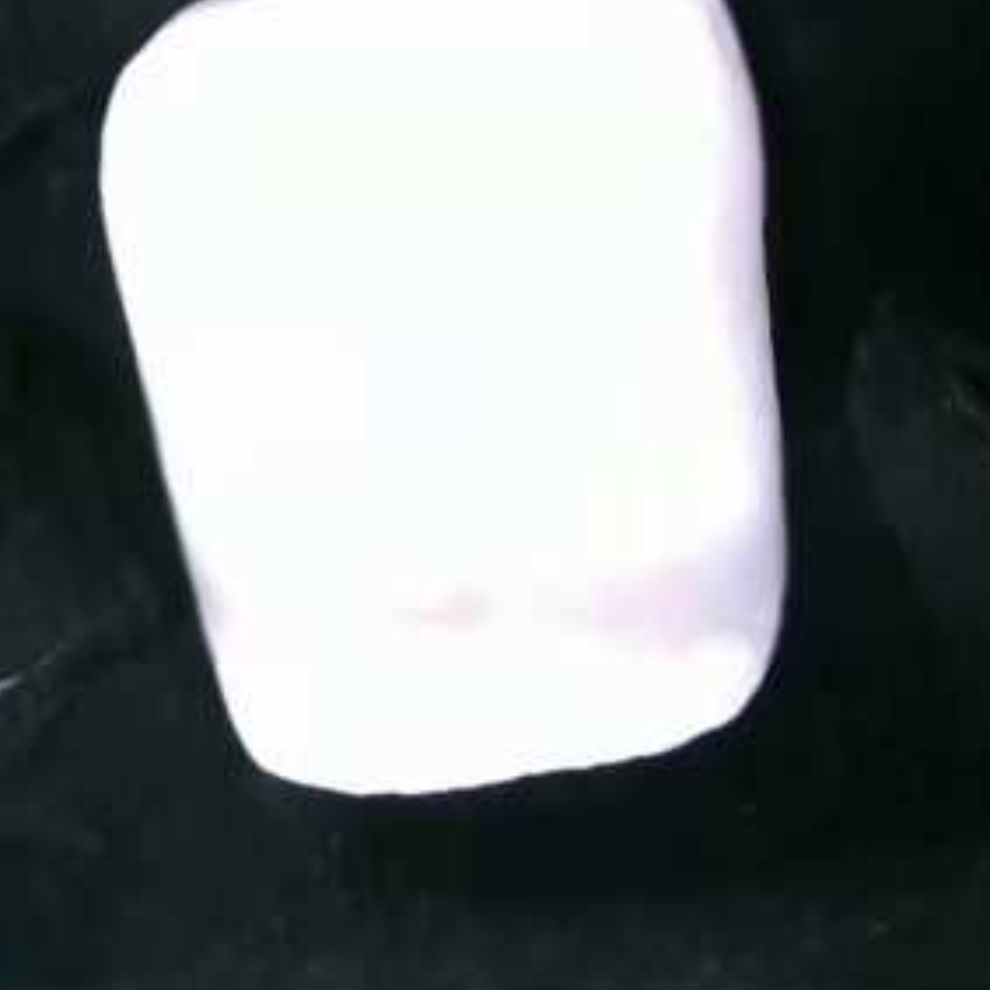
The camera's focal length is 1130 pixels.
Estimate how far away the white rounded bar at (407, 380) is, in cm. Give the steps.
Physical span ~ 5.9 cm
Opposite edges: (156, 429), (768, 311)
Span in pixels = sqrt((768 - 156)**2 + (429 - 311)**2) = 623 px
Depth = focal length * physical span / span in pixels = 1130 * 5.9 / 623 = 10.7 cm
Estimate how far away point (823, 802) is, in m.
0.139
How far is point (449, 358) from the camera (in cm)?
10.3
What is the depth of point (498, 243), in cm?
10.0
